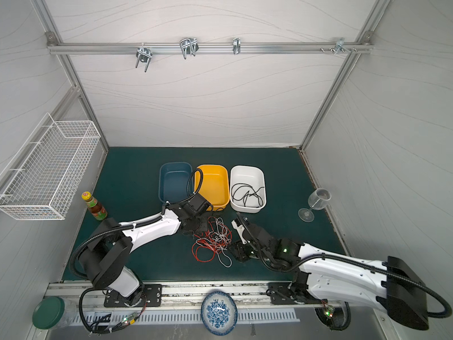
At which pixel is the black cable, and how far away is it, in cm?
(257, 195), 101.8 cm
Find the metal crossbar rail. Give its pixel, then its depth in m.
(137, 48), 0.787 m
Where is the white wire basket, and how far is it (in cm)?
(38, 182), 68.5 cm
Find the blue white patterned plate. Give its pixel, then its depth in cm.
(219, 310), 71.2 cm
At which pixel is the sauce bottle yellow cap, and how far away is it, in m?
(99, 212), 0.887 m
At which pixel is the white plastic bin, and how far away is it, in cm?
(248, 194), 100.5 cm
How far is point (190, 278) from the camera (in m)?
0.792
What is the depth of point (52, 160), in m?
0.743
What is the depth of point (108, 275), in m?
0.426
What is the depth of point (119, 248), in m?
0.436
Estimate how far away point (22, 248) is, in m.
0.654
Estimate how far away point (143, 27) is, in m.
0.786
